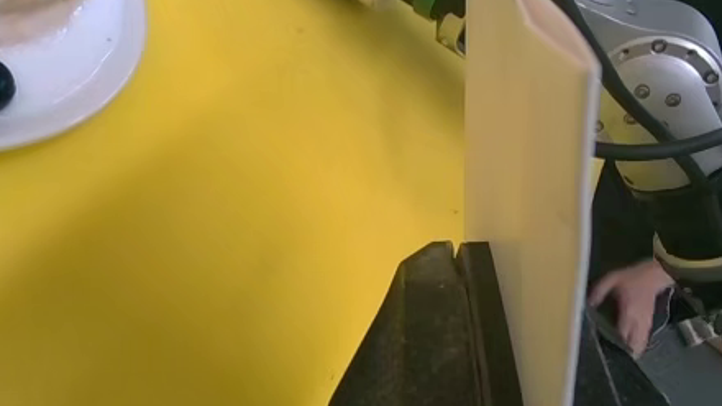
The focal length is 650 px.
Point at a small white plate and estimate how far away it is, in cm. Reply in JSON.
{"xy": [100, 36], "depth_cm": 14.5}
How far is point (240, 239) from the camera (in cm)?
17.8
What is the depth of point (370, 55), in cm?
27.3
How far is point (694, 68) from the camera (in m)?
0.24
